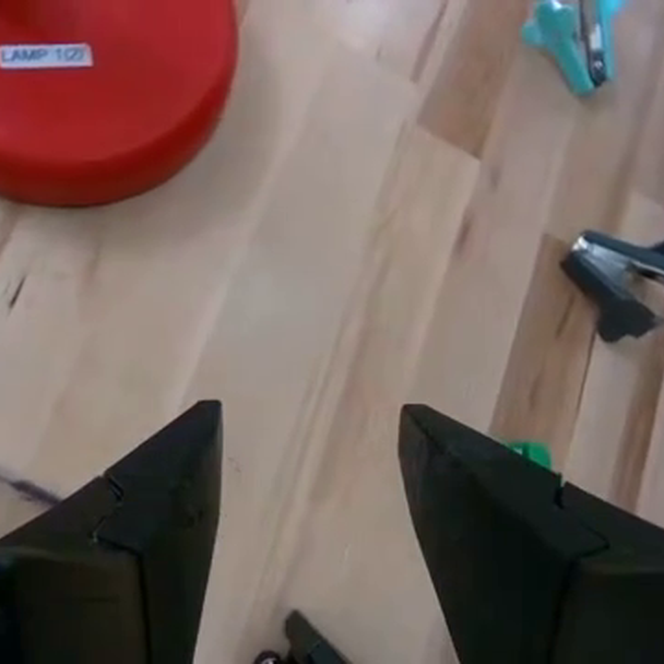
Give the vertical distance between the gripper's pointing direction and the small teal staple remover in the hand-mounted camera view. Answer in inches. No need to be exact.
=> up: 4
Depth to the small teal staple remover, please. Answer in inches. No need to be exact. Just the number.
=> 12
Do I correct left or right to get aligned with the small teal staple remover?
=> right
